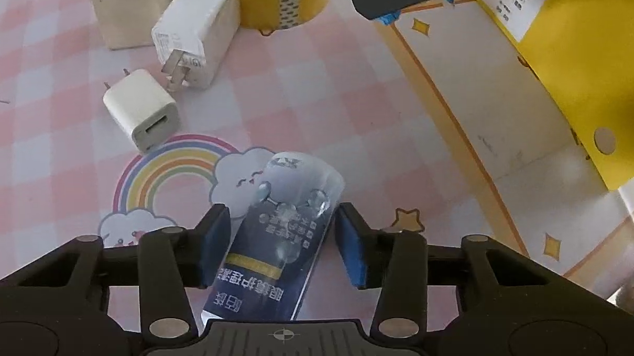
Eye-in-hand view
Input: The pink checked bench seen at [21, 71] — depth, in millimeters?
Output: Around 213mm.
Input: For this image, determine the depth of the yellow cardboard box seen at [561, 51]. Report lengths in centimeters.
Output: Approximately 19.5cm.
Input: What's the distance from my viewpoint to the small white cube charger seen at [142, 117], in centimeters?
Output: Somewhere near 17.0cm.
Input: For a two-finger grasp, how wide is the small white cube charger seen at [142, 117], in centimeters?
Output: Best guess: 2.8cm.
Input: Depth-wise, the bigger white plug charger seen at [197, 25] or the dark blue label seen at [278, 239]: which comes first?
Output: Pretty sure it's the dark blue label.
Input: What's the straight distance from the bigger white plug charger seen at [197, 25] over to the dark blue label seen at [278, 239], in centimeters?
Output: I get 10.6cm.
